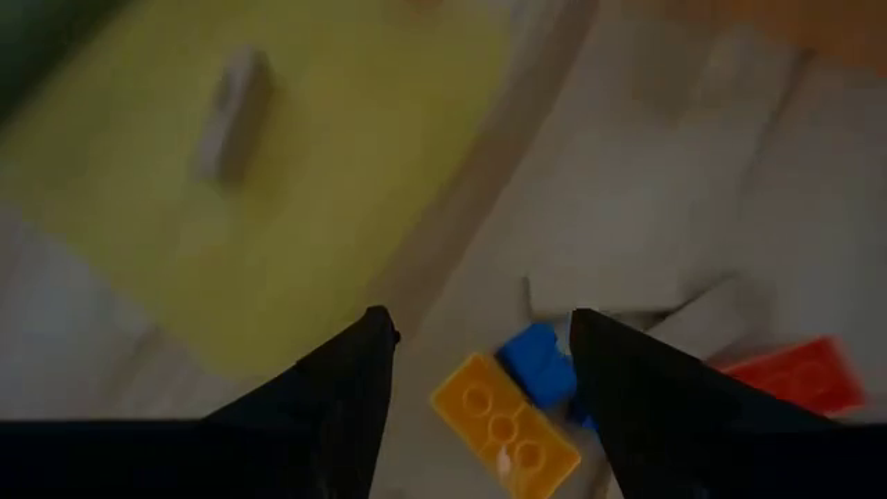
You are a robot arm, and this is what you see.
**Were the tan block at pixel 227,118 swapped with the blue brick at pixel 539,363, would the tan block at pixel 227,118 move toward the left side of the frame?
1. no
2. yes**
1. no

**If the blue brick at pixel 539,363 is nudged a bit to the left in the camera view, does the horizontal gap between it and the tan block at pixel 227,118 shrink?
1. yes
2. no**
1. yes

